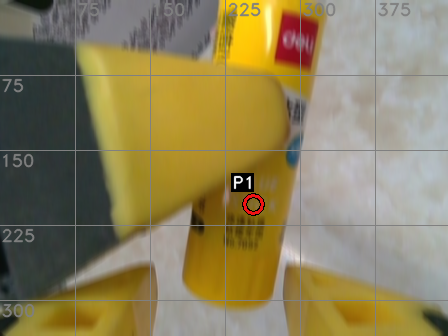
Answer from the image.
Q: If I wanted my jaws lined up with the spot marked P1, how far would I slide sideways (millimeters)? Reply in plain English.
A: Roughly 7 mm to the right for the spot marked P1.
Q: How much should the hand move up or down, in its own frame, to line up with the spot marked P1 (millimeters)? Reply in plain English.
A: Roughly 32 mm up.
